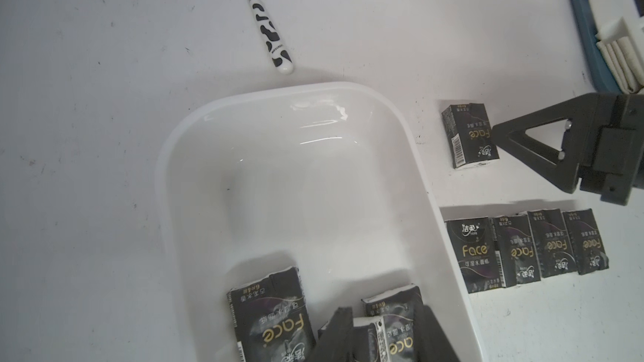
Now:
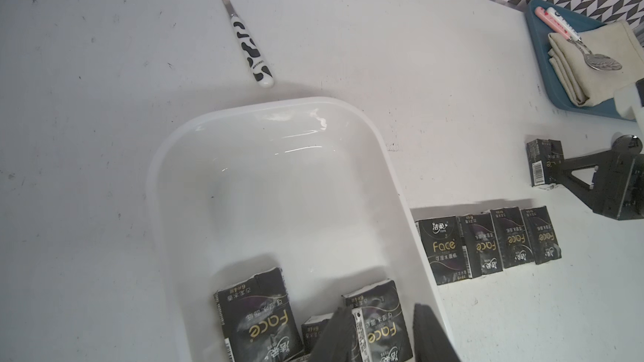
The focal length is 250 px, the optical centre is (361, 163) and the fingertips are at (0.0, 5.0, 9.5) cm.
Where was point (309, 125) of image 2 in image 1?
[329, 114]
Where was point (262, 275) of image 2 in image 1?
[277, 274]
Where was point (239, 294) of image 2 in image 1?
[253, 295]
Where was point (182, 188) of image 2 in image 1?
[194, 180]
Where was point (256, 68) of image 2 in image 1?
[275, 53]
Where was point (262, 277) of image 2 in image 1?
[277, 277]
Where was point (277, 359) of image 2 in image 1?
out of view
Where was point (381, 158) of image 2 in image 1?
[408, 149]
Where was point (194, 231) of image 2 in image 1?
[208, 225]
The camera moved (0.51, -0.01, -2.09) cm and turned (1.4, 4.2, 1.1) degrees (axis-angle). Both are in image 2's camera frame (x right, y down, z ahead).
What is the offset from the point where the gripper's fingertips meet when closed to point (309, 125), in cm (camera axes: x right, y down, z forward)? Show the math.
Match in image 1: (329, 114)
Lens distortion: small
With the camera's turn undone = (329, 114) rotated by (-1.4, -4.2, -1.1) degrees = (309, 121)
Shift in y = 121 - 125 = -4 px, too small to triangulate
Depth by eye ≈ 23.6 cm
Right of the camera ≈ -5.0 cm
Down from the camera ≈ -3.4 cm
Offset = (right, down, depth) - fingertips = (-5.0, -3.4, 23.6) - (0.0, 5.0, 9.5) = (-5.0, -8.4, 14.1) cm
Between the fingers? no
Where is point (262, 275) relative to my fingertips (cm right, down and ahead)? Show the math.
Match in image 1: (277, 274)
Lens distortion: small, but non-square pixels can throw off triangulation
Depth by eye ≈ 20.6 cm
Right of the camera ≈ -8.2 cm
Down from the camera ≈ 8.6 cm
Offset = (right, down, depth) - fingertips = (-8.2, 8.6, 20.6) - (0.0, 5.0, 9.5) = (-8.2, 3.6, 11.1) cm
Between the fingers? no
